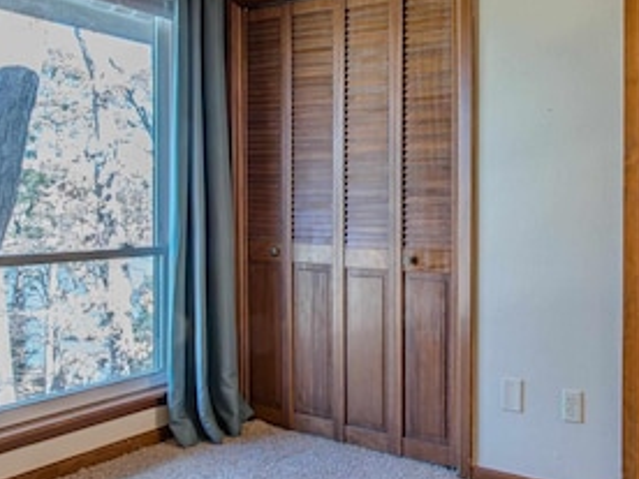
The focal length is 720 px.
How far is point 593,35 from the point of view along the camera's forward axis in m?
2.42

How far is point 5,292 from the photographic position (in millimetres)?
2894

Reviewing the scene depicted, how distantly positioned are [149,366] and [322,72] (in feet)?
5.11

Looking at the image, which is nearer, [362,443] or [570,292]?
[570,292]

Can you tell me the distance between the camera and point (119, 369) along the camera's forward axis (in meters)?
3.33

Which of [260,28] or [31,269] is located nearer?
[31,269]

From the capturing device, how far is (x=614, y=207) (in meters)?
2.40

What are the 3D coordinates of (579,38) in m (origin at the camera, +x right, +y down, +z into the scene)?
(0.94, -0.73, 2.45)

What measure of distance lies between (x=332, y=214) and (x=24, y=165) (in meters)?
1.24

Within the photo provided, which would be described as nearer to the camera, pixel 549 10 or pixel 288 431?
pixel 549 10

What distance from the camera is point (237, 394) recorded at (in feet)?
11.4

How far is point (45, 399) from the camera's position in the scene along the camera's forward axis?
3.05 m

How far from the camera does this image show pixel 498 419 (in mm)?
2740

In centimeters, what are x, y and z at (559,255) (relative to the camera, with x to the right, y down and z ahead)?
(89, 6, 255)

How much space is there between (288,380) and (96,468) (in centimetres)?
89

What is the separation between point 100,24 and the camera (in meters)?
3.18

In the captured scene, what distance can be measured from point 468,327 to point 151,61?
1872 millimetres

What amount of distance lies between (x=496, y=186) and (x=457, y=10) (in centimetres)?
72

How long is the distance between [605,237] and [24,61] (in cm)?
228

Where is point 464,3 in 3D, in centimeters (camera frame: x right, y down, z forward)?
(57, -93, 274)

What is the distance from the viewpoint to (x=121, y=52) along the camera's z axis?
3268 millimetres
